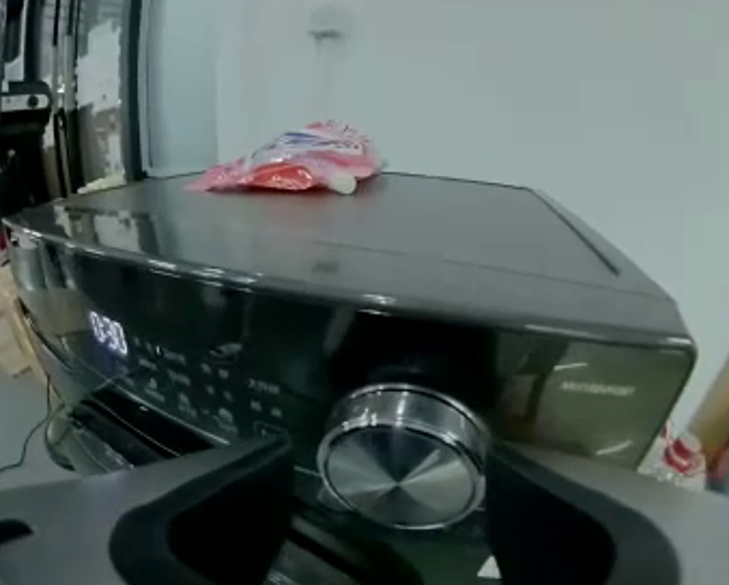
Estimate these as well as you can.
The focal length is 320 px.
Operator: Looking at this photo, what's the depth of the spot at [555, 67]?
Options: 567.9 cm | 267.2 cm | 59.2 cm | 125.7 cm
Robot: 59.2 cm
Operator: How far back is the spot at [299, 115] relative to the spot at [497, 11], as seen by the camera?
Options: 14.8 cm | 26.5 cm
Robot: 26.5 cm
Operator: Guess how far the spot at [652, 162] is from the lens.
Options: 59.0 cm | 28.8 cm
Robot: 59.0 cm
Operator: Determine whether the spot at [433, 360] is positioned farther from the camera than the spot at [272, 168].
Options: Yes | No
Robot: No
